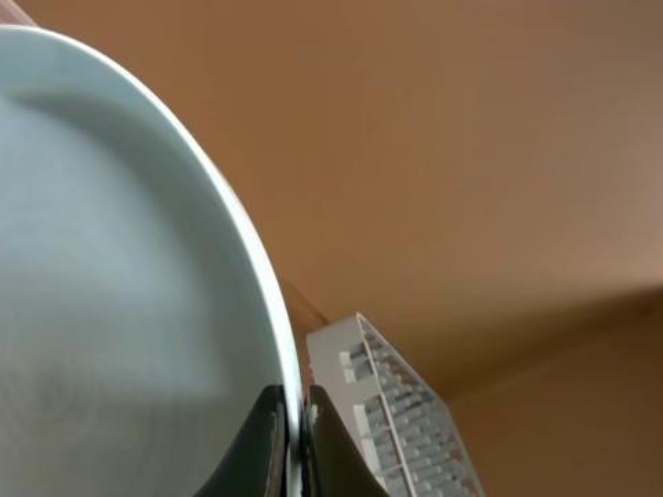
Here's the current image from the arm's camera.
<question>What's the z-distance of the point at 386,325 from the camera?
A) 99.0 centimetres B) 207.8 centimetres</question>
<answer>A) 99.0 centimetres</answer>
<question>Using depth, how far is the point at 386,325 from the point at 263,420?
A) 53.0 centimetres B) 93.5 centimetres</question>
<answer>B) 93.5 centimetres</answer>
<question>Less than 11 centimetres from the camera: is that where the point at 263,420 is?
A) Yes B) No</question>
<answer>A) Yes</answer>
